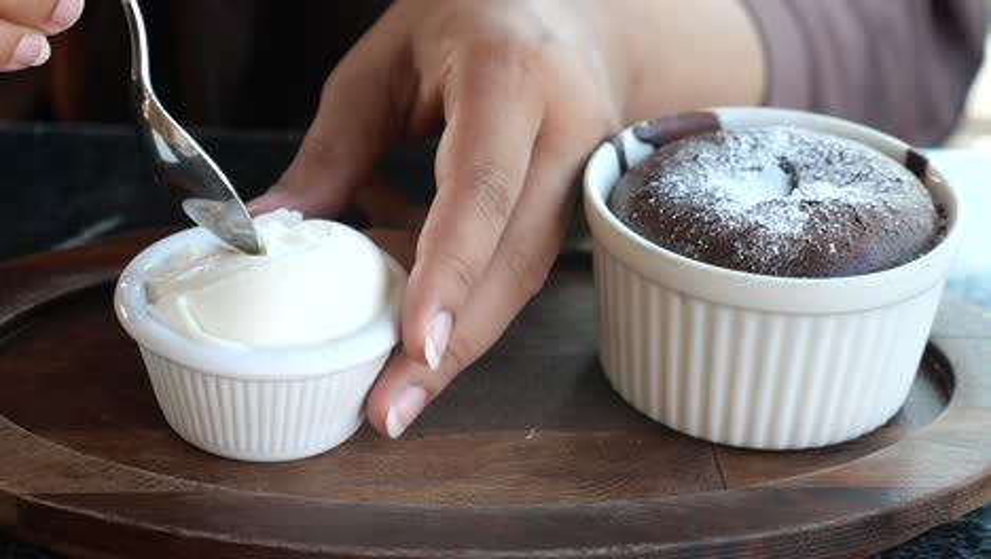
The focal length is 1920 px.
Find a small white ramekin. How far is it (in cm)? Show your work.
Location: (759, 320)
Edges: (593, 257), (915, 363)
Apparent size = √((915 − 593)² + (363 − 257)²) = 339 px
True size ≈ 7.9 cm
Depth = focal length × true size / apparent size = 1920 × 7.9 / 339 = 44.7 cm
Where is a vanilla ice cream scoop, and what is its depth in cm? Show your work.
Location: (274, 286)
Edges: (149, 299), (388, 274)
Apparent size = √((388 − 149)² + (299 − 274)²) = 240 px
True size ≈ 5.4 cm
Depth = focal length × true size / apparent size = 1920 × 5.4 / 240 = 43.2 cm
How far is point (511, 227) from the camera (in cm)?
47.0
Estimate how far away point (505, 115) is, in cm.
46.2
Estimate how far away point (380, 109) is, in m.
0.508
